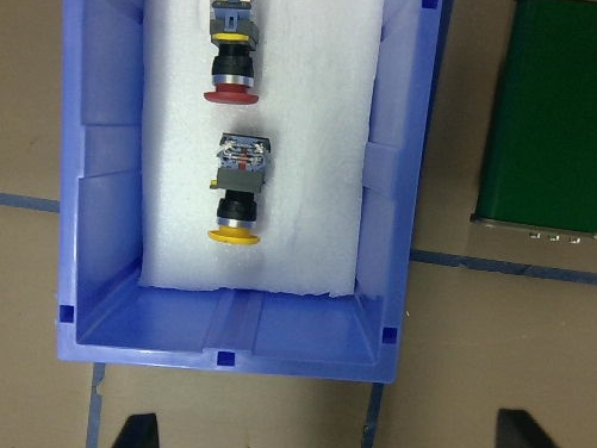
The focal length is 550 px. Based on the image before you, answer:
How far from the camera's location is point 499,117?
14.99 inches

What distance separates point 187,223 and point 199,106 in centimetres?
8.8

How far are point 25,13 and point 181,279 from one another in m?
0.24

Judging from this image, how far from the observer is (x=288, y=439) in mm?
486

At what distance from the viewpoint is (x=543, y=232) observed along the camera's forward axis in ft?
1.27

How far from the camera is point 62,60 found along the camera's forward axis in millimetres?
300

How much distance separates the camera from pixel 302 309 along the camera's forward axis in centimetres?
41.0

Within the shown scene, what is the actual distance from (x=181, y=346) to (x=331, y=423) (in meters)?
0.21

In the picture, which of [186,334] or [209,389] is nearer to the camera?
[186,334]

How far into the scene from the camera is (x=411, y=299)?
1.536 feet

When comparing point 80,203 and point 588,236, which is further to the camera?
point 588,236

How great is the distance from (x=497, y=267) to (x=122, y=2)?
0.35 metres

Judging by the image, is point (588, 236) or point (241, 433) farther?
point (241, 433)

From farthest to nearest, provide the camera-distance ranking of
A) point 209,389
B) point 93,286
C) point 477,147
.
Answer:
point 209,389 → point 477,147 → point 93,286

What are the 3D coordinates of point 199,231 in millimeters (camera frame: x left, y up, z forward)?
(76, -6, 420)

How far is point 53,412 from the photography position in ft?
1.56

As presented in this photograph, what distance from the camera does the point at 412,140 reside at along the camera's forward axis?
0.31m

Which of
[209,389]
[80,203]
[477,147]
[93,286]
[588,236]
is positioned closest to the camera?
[80,203]

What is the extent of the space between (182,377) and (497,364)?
0.27 meters

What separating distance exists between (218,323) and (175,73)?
184mm

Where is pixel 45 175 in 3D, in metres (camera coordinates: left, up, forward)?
(0.205, 0.039, 0.441)

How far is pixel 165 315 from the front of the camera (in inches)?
14.98

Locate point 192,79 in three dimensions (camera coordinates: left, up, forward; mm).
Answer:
(78, 106, 403)
